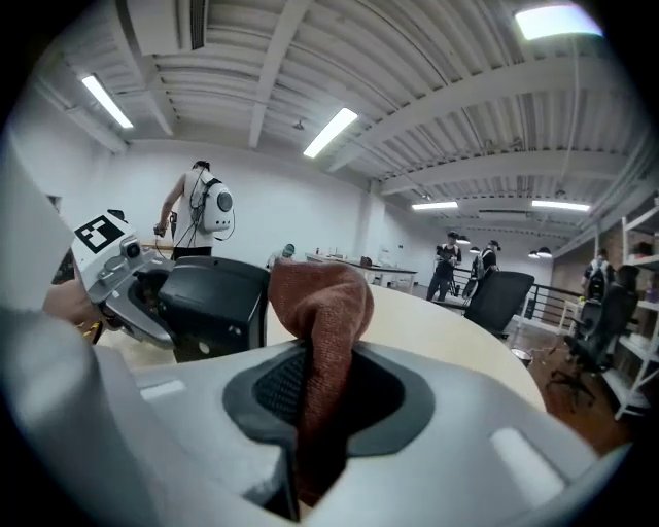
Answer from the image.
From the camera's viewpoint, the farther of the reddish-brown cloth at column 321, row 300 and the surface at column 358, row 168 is the surface at column 358, row 168.
